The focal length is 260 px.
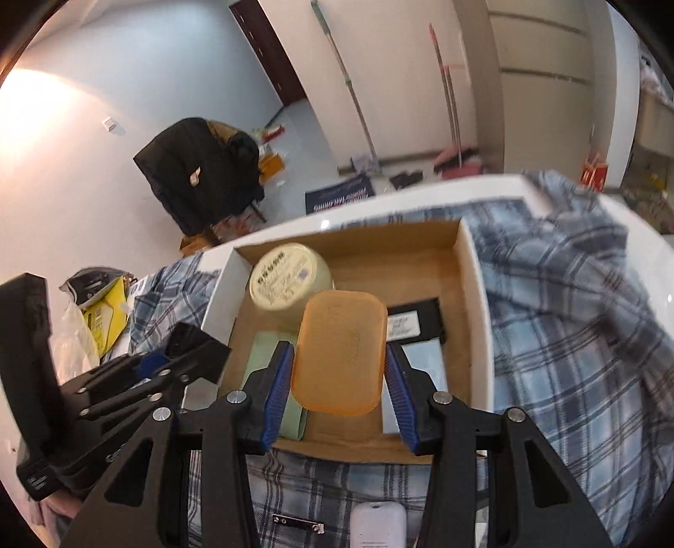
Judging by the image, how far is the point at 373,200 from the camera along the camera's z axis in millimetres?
312

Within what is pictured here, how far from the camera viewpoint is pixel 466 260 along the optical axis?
0.610 ft

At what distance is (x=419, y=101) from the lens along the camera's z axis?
1120 mm

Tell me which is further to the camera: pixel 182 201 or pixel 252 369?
pixel 182 201

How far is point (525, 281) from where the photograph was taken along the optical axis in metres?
0.178

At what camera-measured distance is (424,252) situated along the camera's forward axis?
0.759 ft

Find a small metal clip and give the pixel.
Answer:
(298, 522)

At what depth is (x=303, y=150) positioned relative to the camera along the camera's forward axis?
84.15 inches

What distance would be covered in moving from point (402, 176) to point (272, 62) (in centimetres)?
329.1

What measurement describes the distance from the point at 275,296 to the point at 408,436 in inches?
6.21

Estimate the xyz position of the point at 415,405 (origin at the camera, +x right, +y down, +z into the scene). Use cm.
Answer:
(2.5, 3.9, 7.1)

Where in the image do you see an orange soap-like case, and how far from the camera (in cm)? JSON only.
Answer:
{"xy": [340, 356], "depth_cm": 11.4}

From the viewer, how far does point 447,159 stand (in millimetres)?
1208

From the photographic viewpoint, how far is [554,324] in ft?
0.513

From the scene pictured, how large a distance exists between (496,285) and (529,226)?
0.074m

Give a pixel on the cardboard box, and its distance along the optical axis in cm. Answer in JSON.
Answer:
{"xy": [474, 295], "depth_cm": 16.9}

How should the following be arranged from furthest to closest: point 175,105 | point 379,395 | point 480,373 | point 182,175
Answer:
point 175,105, point 182,175, point 480,373, point 379,395

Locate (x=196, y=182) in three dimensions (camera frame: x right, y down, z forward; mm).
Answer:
(-727, -519, 1145)

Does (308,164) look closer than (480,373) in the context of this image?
No

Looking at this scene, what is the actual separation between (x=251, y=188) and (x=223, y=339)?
1.307 metres
